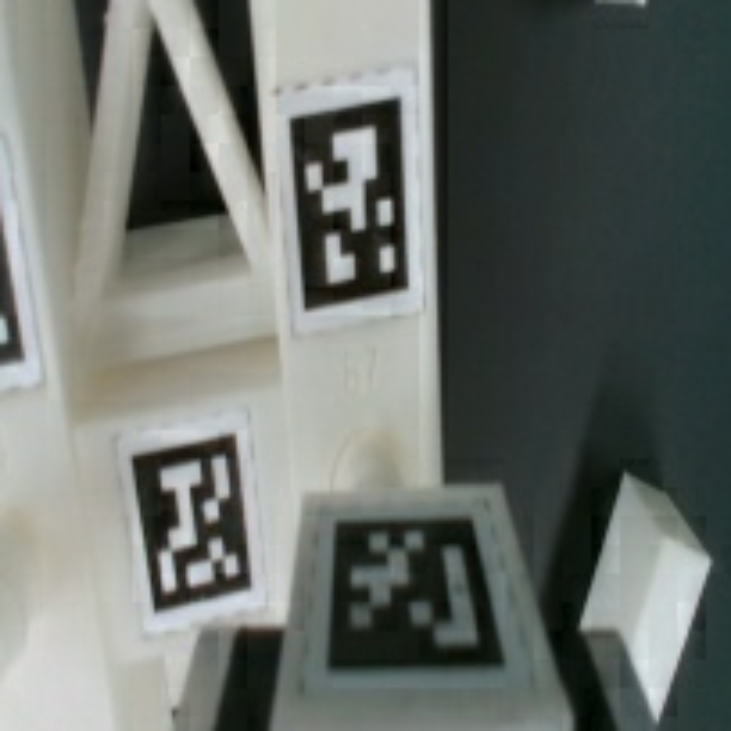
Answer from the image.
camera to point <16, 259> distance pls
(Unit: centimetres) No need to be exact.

10 cm.

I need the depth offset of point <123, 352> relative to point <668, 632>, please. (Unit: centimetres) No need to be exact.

-10 cm.

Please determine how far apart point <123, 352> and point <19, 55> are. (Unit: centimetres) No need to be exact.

4 cm.

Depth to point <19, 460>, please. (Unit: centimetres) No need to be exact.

11 cm.

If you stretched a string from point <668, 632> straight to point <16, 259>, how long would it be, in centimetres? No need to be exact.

22 cm.

